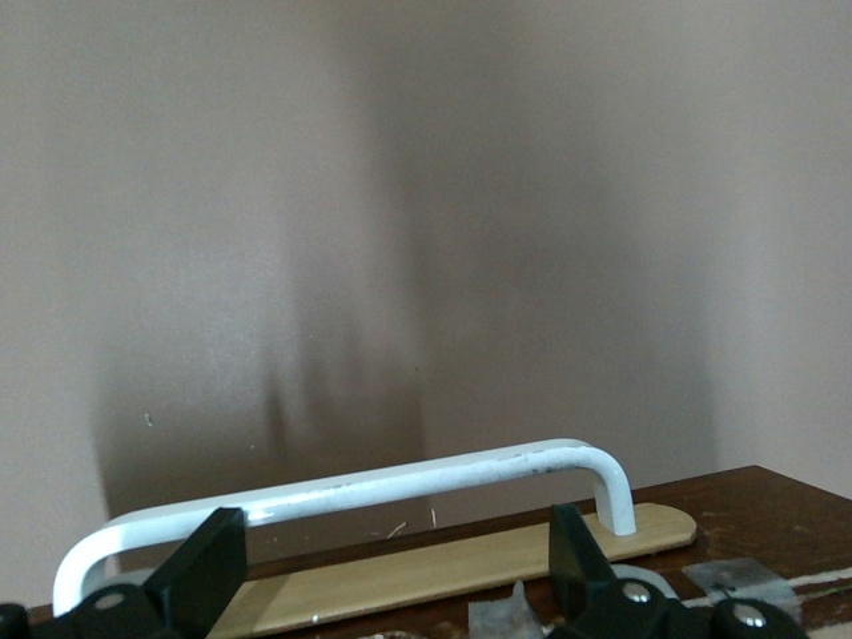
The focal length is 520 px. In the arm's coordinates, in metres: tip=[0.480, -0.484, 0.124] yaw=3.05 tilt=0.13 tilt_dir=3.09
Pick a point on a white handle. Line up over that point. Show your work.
White handle: pixel (161, 525)
Spot straight below the gripper: (383, 415)
Error right in the picture ≈ -0.067 m
Error up in the picture ≈ 0.009 m (measured parallel to the ground, though from here the point appears below the landing spot)
Picture right, in the arm's axes = (cos(yaw), sin(yaw)) = (cos(3.05), sin(3.05)) = (-0.996, 0.091)
Picture up, in the arm's axes = (-sin(yaw), cos(yaw)) = (-0.091, -0.996)
Move = error right × picture right + error up × picture up = -0.067 × (-0.996, 0.091) + 0.009 × (-0.091, -0.996) = (0.066, -0.015) m
New position = tip + move = (0.480, -0.484) + (0.066, -0.015) = (0.546, -0.499) m
Distance to move = √(0.066² + (-0.015)²) = 0.068 m
Lined up already (within 0.02 m)? 0.068 ≥ 0.02, so no
